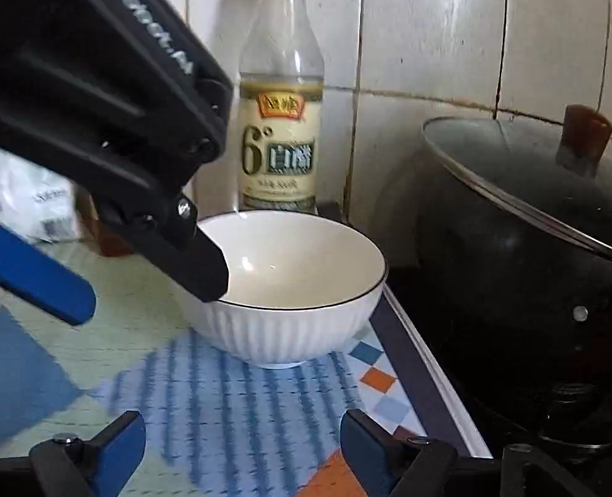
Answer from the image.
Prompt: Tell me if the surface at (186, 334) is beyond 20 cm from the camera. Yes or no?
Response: Yes.

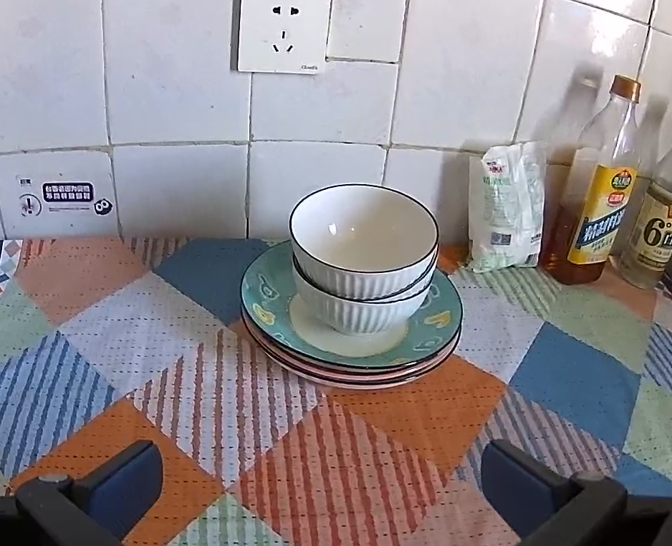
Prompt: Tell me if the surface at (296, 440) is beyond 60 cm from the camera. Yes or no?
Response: No.

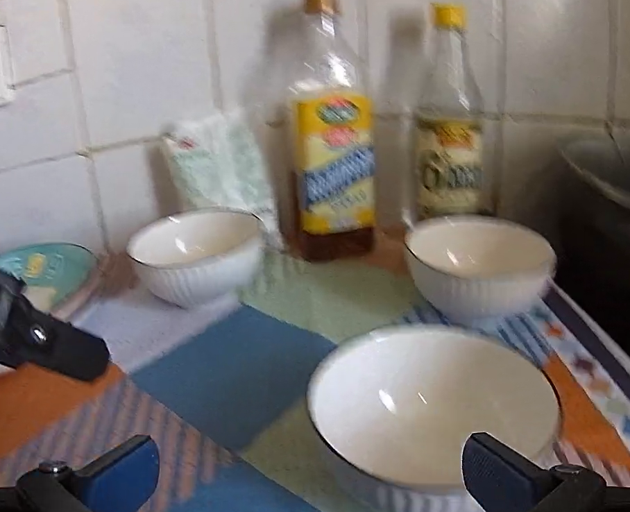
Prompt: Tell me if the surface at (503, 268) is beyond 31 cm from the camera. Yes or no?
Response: Yes.

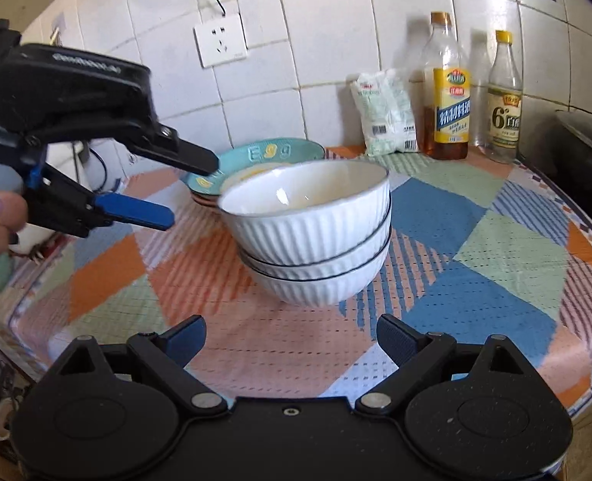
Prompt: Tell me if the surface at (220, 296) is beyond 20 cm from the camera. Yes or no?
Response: Yes.

